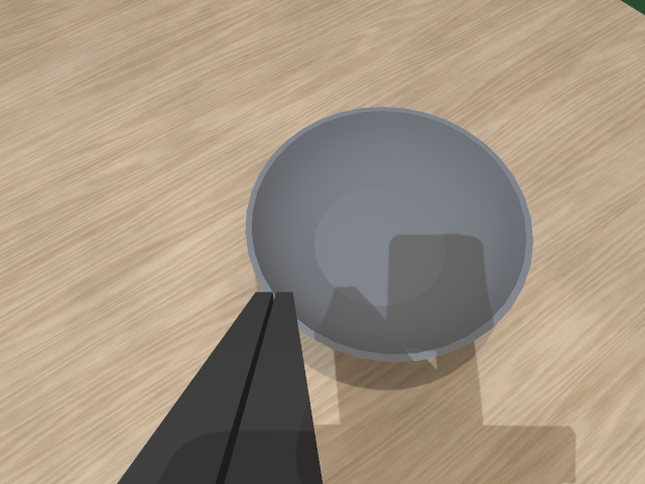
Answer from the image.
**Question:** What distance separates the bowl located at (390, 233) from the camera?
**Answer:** 0.212 m.

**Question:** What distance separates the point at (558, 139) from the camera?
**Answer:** 0.238 m.

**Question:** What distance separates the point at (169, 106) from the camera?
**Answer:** 0.263 m.

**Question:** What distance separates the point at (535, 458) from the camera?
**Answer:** 0.168 m.

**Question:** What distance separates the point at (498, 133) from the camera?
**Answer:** 0.242 m.

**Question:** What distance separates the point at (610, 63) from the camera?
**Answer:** 0.263 m.

